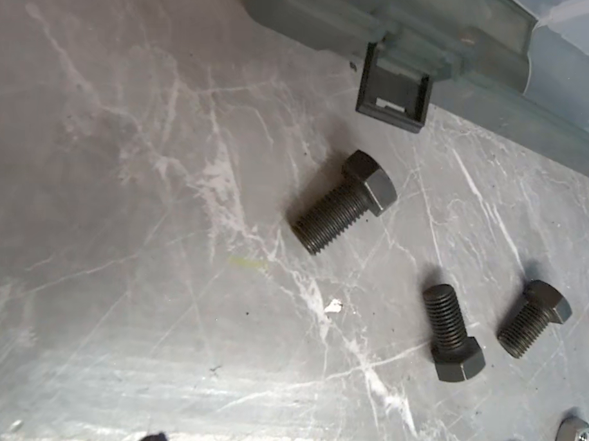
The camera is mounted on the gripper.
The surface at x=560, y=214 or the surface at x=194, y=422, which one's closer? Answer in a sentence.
Depth-wise, of the surface at x=194, y=422 and the surface at x=560, y=214, the nearer is the surface at x=194, y=422.
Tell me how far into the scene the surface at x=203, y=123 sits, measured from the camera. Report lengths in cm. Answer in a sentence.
The depth of the surface at x=203, y=123 is 16.0cm.
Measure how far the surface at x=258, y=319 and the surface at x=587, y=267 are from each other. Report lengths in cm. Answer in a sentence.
The 3D distance between the surface at x=258, y=319 and the surface at x=587, y=267 comes to 22.1cm.
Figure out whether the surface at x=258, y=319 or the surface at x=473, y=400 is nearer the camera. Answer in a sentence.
In the depth comparison of the surface at x=473, y=400 and the surface at x=258, y=319, the closer one is the surface at x=258, y=319.
